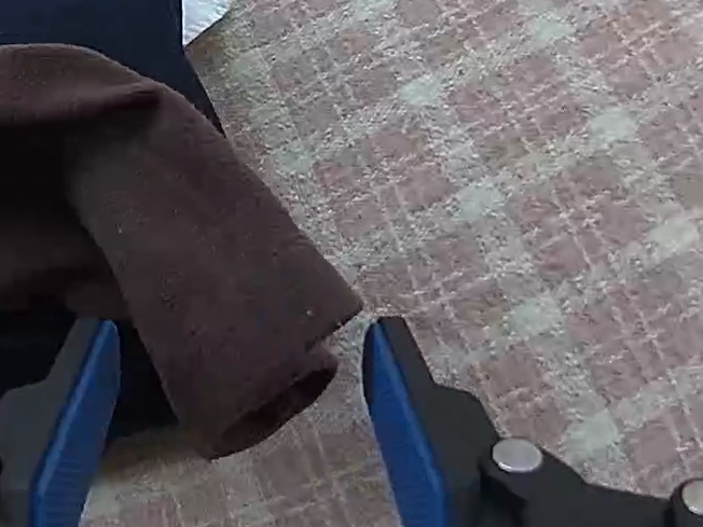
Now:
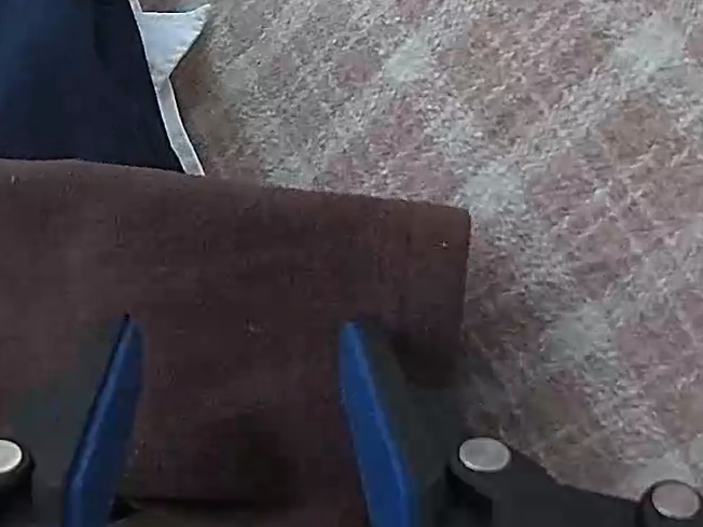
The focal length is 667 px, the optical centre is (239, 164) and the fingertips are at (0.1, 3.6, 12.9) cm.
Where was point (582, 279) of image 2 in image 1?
[543, 274]
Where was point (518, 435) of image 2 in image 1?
[477, 394]
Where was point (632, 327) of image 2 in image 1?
[578, 314]
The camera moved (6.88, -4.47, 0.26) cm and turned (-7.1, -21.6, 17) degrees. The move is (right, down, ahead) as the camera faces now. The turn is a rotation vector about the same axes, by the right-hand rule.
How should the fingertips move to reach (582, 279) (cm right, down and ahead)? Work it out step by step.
Match in image 1: (543, 274)
Lens distortion: large, but it mostly cancels out here
Without the rotation = (543, 274) rotated by (7.1, 21.6, -17) degrees = (940, 44)
Disparity in x = 940 - 582 = 358 px
Pixels from centre = 940 - 239 = 701 px
Depth = (focal length × move right - pixels from centre × move ahead) / disparity = (667 × 6.88 - 701 × 0.26) / 358 = (4588.96 - 182.26) / 358 = 4406.7 / 358 = 12.3 cm
Right of the camera ≈ 7.1 cm
Down from the camera ≈ 2.4 cm
From the fingertips = (right, down, depth) - fingertips = (7.1, 2.4, 12.3) - (0.1, 3.6, 12.9) = (7.0, -1.2, -0.6) cm
Between the fingers? no
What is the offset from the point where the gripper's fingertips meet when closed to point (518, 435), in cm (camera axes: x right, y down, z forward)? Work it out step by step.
Match in image 1: (477, 394)
Lens distortion: large, but it mostly cancels out here
Without the rotation = (477, 394) rotated by (7.1, 21.6, -17) degrees = (871, 214)
Disparity in x = 871 - 518 = 353 px
Pixels from centre = 871 - 239 = 632 px
Depth = (focal length × move right - pixels from centre × move ahead) / disparity = (667 × 6.88 - 632 × 0.26) / 353 = (4588.96 - 164.32) / 353 = 4424.64 / 353 = 12.5 cm
Right of the camera ≈ 5.9 cm
Down from the camera ≈ 5.8 cm
From the fingertips = (right, down, depth) - fingertips = (5.9, 5.8, 12.5) - (0.1, 3.6, 12.9) = (5.8, 2.2, -0.4) cm
Between the fingers? no
